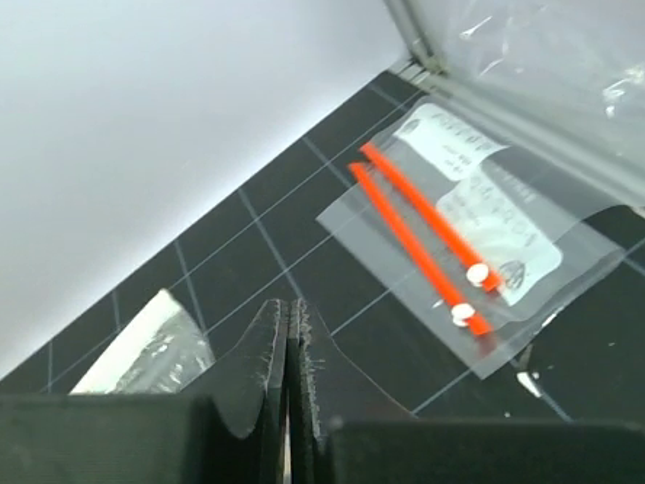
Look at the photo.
The distance from the camera to the spot at pixel (9, 356) comes out to 73.3 cm.
A string stretched from the spot at pixel (458, 71) to the spot at pixel (432, 375) would measure 35.5 cm.
Along the camera's viewing axis, the spot at pixel (432, 375) is 40.8 cm out.
The spot at pixel (189, 185) sits 71.2 cm from the camera.
The spot at pixel (458, 71) sits 61.9 cm from the camera.
The distance from the camera to the spot at pixel (368, 118) comes out to 66.2 cm.
The 3D distance between the spot at pixel (212, 106) and the spot at pixel (368, 118) comes to 18.5 cm.
The camera is separated from the spot at pixel (212, 106) by 67.6 cm.
